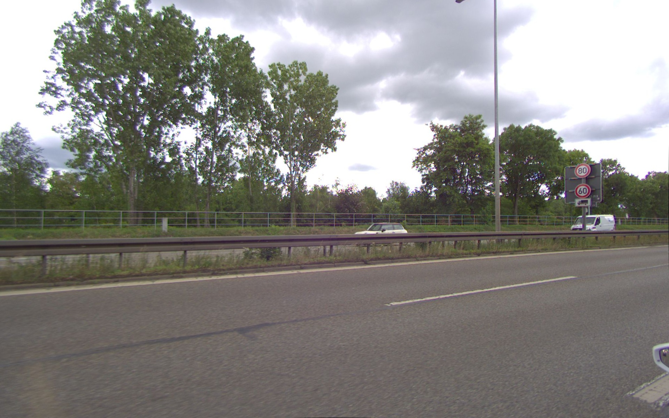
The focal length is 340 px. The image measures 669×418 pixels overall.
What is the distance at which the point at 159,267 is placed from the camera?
7.64 m

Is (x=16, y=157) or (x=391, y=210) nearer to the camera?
(x=16, y=157)

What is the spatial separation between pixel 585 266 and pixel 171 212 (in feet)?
112

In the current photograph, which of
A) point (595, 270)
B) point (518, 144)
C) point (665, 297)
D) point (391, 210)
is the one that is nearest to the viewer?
point (665, 297)

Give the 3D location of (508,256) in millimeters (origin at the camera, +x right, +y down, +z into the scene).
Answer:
(5880, 1471, 11750)

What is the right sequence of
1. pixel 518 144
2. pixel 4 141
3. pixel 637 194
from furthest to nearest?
pixel 637 194
pixel 518 144
pixel 4 141

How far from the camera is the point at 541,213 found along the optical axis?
208 feet

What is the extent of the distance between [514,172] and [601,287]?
155 feet

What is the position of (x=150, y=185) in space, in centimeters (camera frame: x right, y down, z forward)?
(-1709, -230, 3143)

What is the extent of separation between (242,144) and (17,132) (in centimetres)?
1732

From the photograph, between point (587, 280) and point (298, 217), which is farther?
point (298, 217)

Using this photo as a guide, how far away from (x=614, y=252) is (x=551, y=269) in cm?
691

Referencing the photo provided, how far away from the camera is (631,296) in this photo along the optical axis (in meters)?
6.29

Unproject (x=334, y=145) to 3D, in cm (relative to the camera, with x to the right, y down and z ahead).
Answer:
(-24, -603, 3252)

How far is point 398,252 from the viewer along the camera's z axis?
11.0m

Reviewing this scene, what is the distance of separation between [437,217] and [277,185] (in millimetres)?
20292

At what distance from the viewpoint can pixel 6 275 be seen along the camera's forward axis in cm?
637

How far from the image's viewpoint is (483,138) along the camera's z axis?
44.5m

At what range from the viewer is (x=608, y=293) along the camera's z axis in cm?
643

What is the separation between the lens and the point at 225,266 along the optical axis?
8.08 metres

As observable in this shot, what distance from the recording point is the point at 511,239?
16342 millimetres

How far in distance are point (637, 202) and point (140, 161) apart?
85399 millimetres

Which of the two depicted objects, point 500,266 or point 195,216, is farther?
point 195,216
